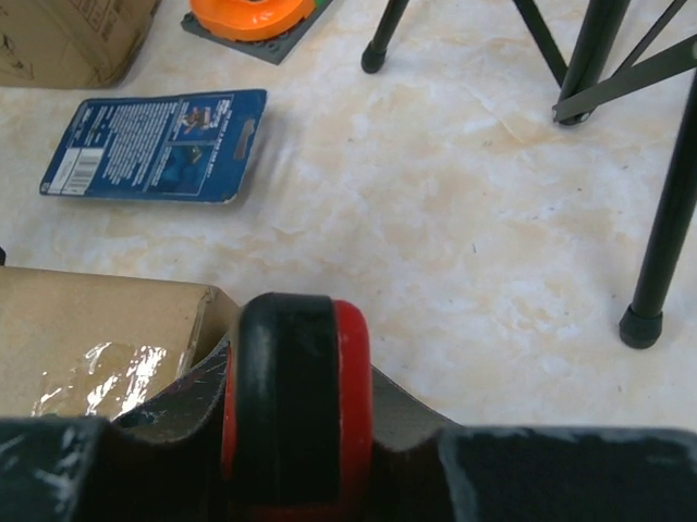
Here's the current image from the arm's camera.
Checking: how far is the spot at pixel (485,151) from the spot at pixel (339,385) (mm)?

306 millimeters

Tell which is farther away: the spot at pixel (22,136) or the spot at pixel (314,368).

the spot at pixel (22,136)

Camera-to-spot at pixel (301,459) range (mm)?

69 millimeters

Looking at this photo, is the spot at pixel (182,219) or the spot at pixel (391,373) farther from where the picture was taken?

the spot at pixel (182,219)

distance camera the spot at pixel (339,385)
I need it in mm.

74 millimeters

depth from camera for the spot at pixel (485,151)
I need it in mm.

346 millimeters

